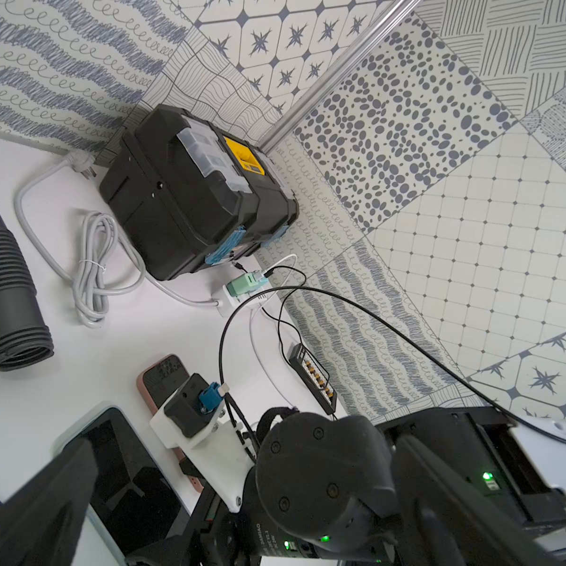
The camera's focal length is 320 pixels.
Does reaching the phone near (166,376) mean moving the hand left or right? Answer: left
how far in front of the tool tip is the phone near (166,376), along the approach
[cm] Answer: 23.2
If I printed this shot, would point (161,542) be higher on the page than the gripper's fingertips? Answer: no
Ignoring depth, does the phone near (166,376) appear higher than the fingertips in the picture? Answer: yes
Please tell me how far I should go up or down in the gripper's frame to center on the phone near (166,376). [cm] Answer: down by 18.9
